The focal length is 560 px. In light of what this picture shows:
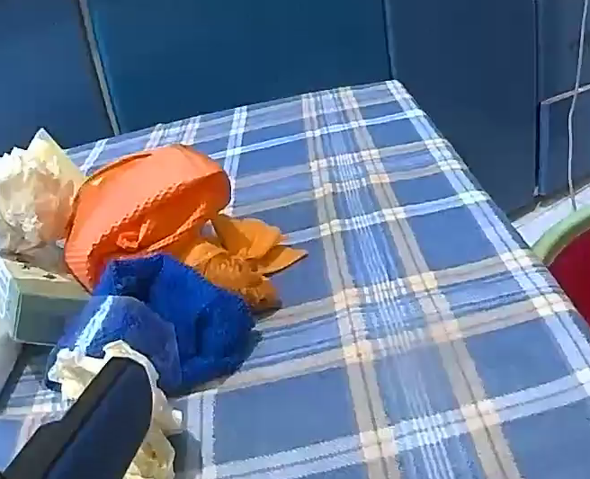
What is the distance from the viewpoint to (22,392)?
24.9 cm

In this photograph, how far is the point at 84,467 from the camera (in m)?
0.08

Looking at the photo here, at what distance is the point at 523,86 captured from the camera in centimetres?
105.0

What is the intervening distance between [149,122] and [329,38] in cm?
30.7

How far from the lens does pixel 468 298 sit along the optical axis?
0.24 m

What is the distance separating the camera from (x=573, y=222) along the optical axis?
0.30m

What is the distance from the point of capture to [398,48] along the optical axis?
34.85 inches

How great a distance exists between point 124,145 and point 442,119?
2.172ft

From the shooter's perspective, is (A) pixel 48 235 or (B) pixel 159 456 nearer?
(B) pixel 159 456

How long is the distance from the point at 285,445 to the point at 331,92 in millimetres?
401

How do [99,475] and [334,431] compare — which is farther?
[334,431]

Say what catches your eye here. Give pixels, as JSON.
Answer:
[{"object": "crumpled tissue", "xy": [152, 448]}]

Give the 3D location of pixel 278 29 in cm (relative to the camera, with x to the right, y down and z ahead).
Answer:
(-3.2, -31.1, 78.4)

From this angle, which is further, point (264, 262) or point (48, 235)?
point (264, 262)

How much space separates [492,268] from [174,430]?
162mm

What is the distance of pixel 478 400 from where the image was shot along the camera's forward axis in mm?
191

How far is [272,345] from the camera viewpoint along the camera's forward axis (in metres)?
0.24

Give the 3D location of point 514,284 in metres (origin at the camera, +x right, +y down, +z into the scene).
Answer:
(0.100, 0.022, 0.239)
